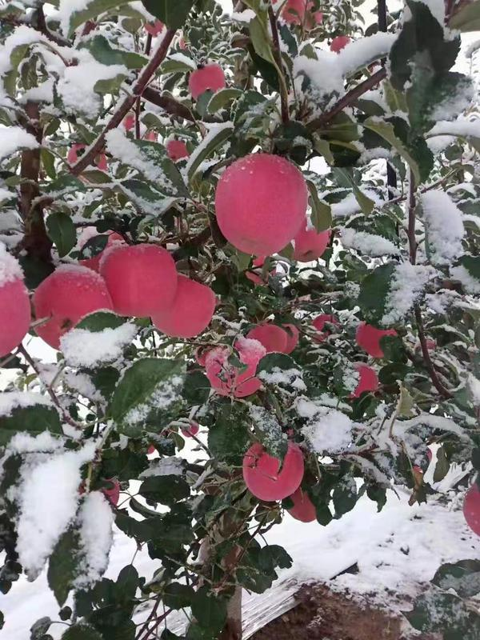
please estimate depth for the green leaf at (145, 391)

roughly 60.5cm

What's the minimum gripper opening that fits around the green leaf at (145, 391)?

roughly 4.4cm

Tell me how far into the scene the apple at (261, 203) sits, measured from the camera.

roughly 63.5cm

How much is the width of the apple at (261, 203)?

roughly 7.7cm

